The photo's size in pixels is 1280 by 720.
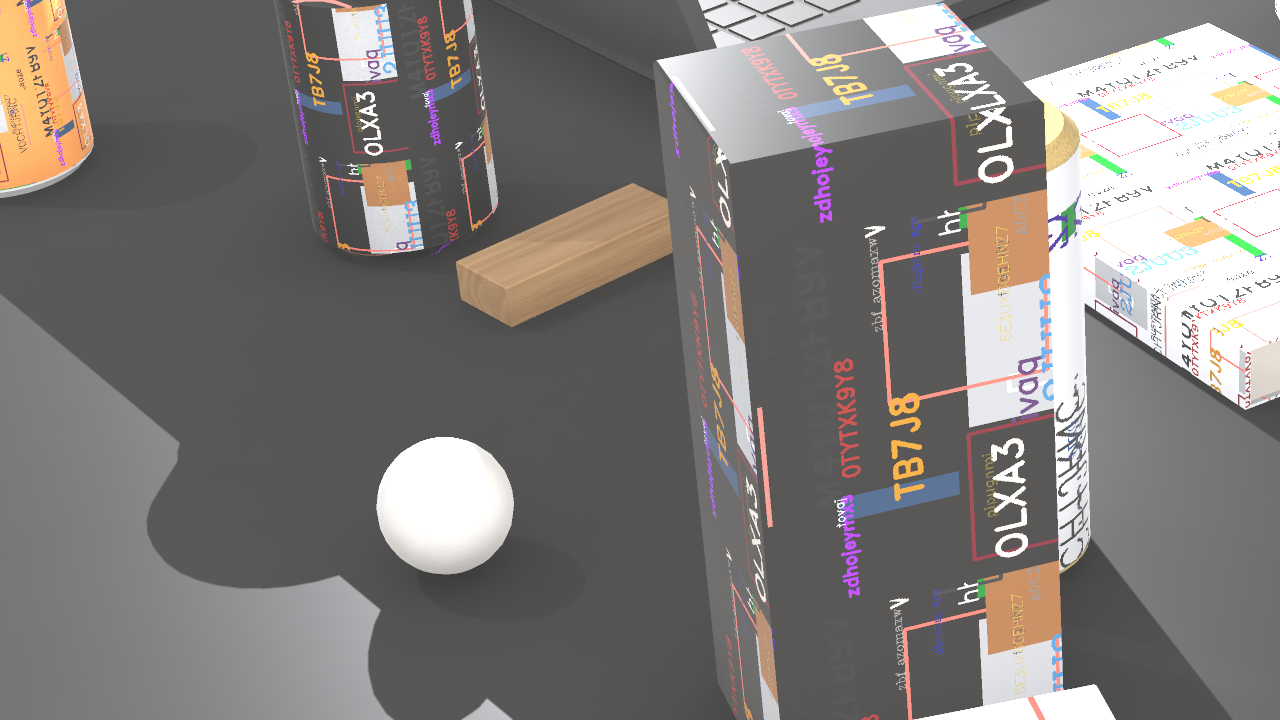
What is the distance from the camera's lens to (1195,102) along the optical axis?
3.354ft

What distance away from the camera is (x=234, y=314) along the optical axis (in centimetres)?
100.0

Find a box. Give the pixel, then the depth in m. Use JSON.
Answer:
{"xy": [868, 367], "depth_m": 0.673}

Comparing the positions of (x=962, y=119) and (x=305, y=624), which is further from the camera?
(x=305, y=624)

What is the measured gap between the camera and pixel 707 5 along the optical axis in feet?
3.816

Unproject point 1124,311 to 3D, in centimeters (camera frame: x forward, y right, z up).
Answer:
(92.7, 15.5, 1.6)

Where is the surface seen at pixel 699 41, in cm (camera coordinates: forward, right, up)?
(107.9, 2.2, 11.9)

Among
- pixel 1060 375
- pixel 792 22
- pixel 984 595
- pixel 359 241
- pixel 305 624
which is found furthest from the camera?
pixel 792 22

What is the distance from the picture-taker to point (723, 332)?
0.681 meters

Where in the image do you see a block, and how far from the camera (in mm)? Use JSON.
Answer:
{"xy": [567, 255], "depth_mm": 980}

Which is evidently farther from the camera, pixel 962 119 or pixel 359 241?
pixel 359 241

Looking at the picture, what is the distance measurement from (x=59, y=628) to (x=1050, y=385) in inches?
12.42

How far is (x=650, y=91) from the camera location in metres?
1.128

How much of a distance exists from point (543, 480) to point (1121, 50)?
1.159ft

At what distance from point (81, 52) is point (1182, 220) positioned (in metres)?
0.502

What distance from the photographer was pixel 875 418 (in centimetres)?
68.0

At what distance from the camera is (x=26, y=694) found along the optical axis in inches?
32.04

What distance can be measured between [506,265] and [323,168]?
8.0 cm

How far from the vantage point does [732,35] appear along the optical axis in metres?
1.137
